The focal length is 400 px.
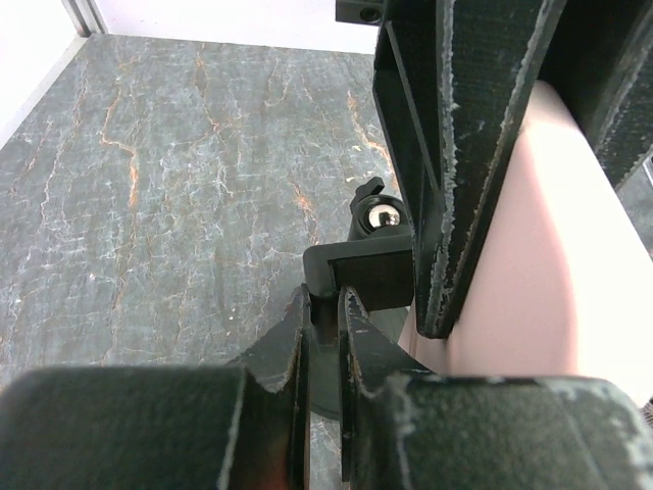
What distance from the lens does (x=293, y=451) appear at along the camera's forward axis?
81mm

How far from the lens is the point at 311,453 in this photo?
0.28 m

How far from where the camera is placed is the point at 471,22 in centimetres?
6.2

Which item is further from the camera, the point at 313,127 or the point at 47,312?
the point at 313,127

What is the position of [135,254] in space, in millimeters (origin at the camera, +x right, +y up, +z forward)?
(-179, -8, 361)

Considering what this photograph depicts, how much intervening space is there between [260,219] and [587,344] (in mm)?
353

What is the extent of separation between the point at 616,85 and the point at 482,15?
2.7 cm

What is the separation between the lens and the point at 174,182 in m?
0.41

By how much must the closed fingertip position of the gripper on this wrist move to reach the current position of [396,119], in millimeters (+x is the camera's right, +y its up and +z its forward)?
(20, 56, -32)

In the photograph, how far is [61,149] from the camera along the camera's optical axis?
1.410ft

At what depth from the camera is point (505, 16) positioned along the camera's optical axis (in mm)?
61

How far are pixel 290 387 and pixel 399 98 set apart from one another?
87 mm

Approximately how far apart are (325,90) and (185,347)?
34.7 cm

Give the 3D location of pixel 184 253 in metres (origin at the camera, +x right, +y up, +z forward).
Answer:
(-0.135, -0.007, 0.363)

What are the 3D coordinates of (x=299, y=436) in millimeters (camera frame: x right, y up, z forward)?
(-8, -45, 93)

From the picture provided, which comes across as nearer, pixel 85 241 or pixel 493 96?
pixel 493 96

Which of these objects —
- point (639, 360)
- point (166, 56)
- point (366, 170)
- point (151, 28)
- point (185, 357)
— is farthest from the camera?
point (151, 28)

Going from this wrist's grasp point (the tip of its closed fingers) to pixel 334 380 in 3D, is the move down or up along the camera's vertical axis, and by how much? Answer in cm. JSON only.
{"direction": "down", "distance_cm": 8.0}

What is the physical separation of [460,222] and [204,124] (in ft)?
1.43

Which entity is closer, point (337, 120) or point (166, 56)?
point (337, 120)

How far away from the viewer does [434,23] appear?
9.8 cm

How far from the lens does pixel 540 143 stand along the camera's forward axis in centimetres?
6.7

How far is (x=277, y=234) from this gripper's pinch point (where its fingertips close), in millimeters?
236

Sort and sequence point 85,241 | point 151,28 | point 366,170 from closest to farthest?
point 85,241 → point 366,170 → point 151,28

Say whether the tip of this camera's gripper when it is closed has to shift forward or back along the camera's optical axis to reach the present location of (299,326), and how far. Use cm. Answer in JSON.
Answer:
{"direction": "back", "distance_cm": 4.4}

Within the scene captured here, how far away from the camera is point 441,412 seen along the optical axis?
0.03m

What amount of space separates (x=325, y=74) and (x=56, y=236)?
36.0 centimetres
